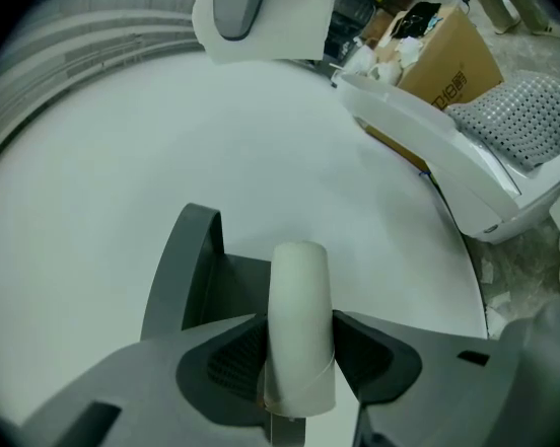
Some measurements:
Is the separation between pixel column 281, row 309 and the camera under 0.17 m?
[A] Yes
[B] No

[A]

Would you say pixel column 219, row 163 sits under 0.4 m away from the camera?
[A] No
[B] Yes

[B]

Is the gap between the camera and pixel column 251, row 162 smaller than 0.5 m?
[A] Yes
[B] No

[A]

